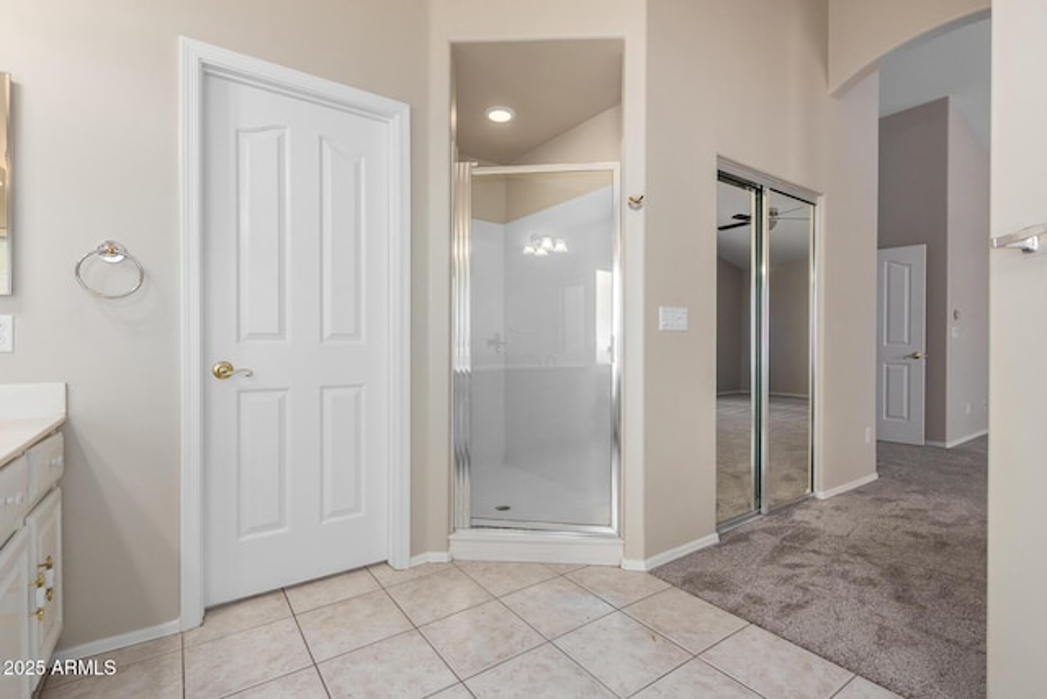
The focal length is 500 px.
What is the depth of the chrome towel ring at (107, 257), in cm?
169.8
